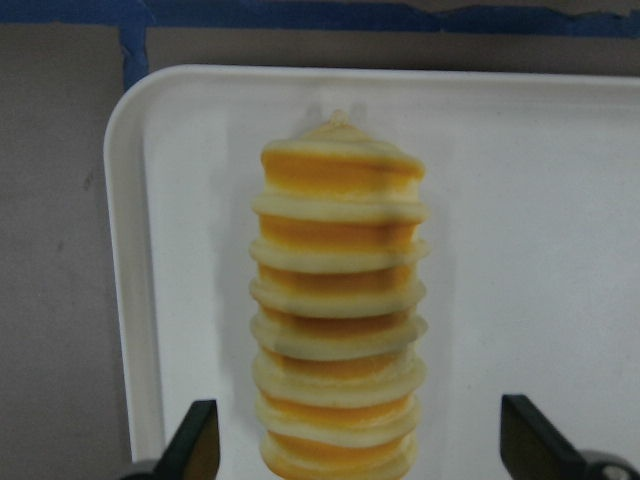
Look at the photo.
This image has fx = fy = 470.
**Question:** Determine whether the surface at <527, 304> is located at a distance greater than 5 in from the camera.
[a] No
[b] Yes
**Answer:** [b] Yes

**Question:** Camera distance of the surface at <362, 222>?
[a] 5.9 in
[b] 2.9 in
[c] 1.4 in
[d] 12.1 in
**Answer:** [a] 5.9 in

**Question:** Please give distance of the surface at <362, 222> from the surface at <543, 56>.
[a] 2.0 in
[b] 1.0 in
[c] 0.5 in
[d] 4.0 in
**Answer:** [d] 4.0 in

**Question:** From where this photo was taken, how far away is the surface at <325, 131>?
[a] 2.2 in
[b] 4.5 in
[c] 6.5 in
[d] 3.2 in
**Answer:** [c] 6.5 in

